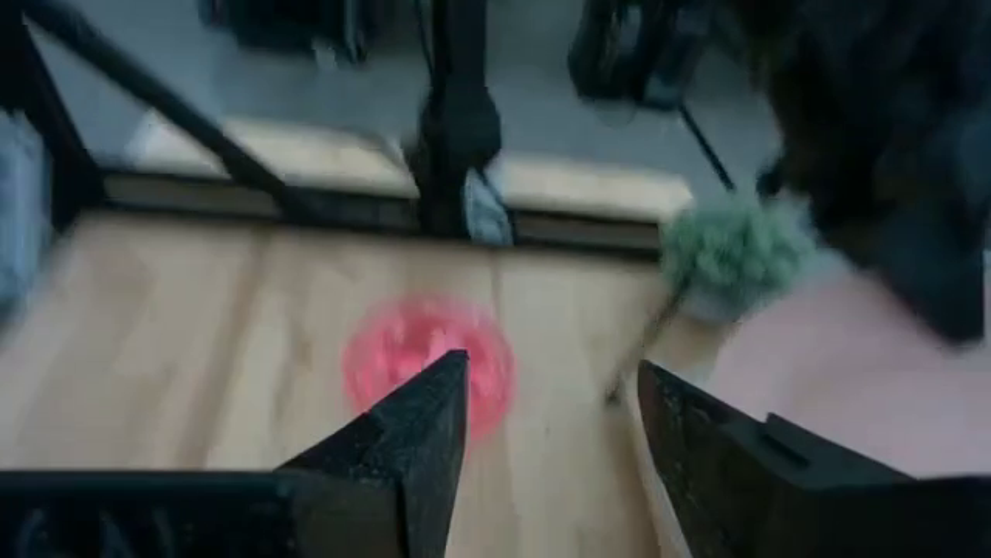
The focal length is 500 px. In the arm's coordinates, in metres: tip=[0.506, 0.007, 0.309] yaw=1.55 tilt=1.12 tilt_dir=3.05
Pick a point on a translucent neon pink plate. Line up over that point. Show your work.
Translucent neon pink plate: at (390, 352)
Where the gripper would land: below the picture
Gap right in the picture ~ -0.063 m
Gap up in the picture ~ 0.210 m
Picture right, in the arm's axes = (cos(yaw), sin(yaw)) = (cos(1.55), sin(1.55)) = (0.021, 1.000)
Picture up, in the arm's axes = (-sin(yaw), cos(yaw)) = (-1.000, 0.021)
Move = gap right * picture right + gap up * picture up = -0.063 * (0.021, 1.000) + 0.210 * (-1.000, 0.021) = (-0.211, -0.059) m
Target = tip + move = (0.506, 0.007) + (-0.211, -0.059) = (0.295, -0.052) m
Distance to move = sqrt((-0.211)**2 + (-0.059)**2) = 0.219 m
Lined up before the move (within 0.02 m)? 0.219 >= 0.02, so no
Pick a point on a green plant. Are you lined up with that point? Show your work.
Green plant: at (736, 253)
Where the gripper would land: below the picture
Gap right in the picture ~ 0.252 m
Gap up in the picture ~ 0.289 m
Picture right, in the arm's axes = (cos(yaw), sin(yaw)) = (cos(1.55), sin(1.55)) = (0.021, 1.000)
Picture up, in the arm's axes = (-sin(yaw), cos(yaw)) = (-1.000, 0.021)
Move = gap right * picture right + gap up * picture up = 0.252 * (0.021, 1.000) + 0.289 * (-1.000, 0.021) = (-0.284, 0.258) m
Target = tip + move = (0.506, 0.007) + (-0.284, 0.258) = (0.222, 0.265) m
Distance to move = sqrt((-0.284)**2 + 0.258**2) = 0.384 m
Lined up (within 0.02 m)? 0.384 >= 0.02, so no
